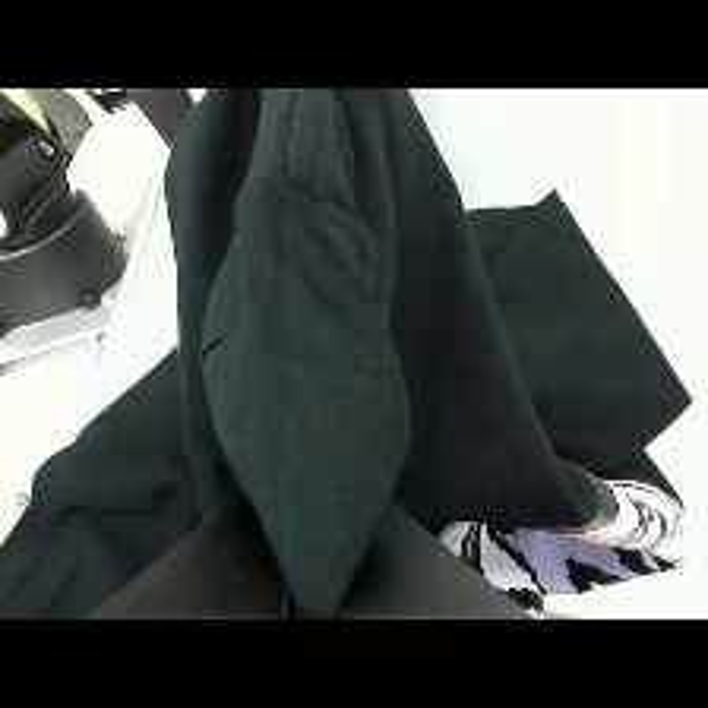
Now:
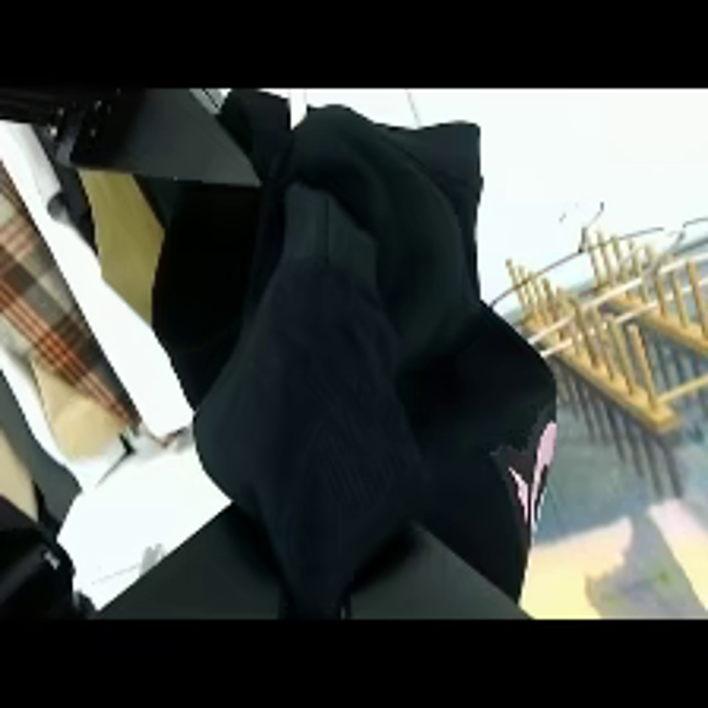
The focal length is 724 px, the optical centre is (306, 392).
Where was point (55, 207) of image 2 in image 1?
out of view
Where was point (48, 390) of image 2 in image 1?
out of view
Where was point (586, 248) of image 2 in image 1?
out of view
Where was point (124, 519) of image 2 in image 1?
[128, 154]
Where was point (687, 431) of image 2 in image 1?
out of view
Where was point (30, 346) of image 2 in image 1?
out of view
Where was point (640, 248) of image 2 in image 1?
out of view
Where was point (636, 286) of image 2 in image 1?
out of view
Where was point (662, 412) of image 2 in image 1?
out of view
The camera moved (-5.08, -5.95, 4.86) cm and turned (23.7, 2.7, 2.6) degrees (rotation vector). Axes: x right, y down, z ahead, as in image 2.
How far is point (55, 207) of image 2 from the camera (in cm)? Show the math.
In image 1: out of view, so can't triangulate
Depth: about 90.4 cm
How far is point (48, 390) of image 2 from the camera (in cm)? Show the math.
In image 1: out of view, so can't triangulate
Depth: about 101.8 cm
